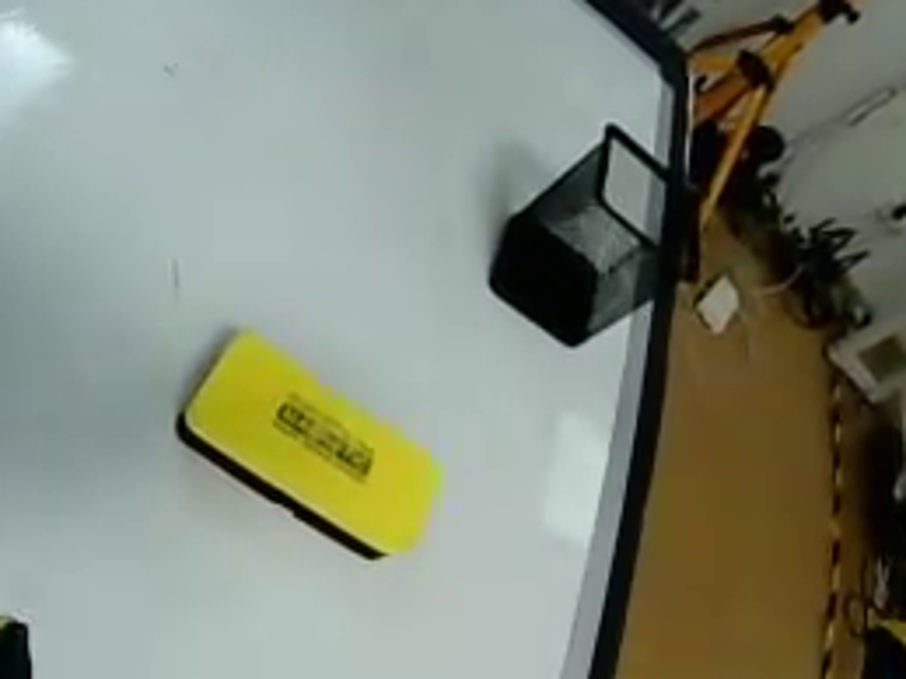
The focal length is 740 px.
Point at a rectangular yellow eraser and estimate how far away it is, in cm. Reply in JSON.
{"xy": [264, 421], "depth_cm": 28.5}
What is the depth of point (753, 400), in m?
2.02
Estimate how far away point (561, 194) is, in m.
0.42
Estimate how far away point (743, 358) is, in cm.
208.7
